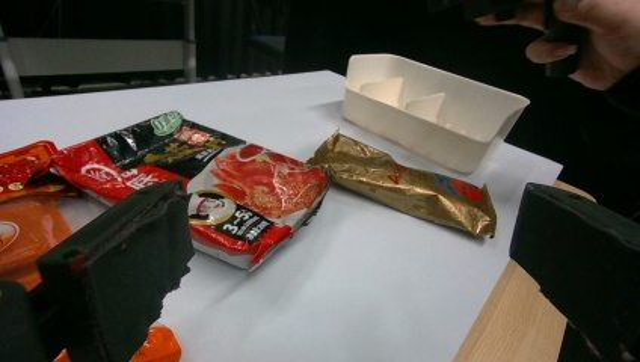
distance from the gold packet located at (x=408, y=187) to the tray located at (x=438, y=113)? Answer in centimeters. 26.1 cm
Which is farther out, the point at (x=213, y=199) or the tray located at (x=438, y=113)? the tray located at (x=438, y=113)
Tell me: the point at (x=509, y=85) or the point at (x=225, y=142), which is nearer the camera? the point at (x=225, y=142)
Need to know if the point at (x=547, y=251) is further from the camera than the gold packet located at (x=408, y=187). no
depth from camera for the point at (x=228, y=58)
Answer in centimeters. 259.9 cm
